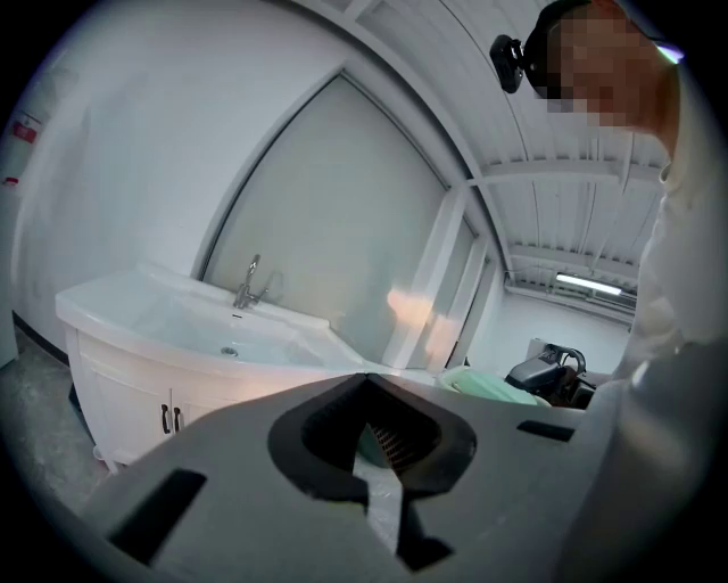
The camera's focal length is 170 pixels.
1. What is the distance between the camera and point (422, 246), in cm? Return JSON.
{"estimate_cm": 163}
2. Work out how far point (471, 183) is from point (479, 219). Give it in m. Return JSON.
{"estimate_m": 0.60}
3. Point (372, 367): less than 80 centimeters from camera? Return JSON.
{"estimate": false}
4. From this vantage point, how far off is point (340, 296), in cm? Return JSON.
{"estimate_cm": 120}
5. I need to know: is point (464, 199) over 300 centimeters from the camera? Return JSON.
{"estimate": false}
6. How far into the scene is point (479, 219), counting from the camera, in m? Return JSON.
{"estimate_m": 2.02}
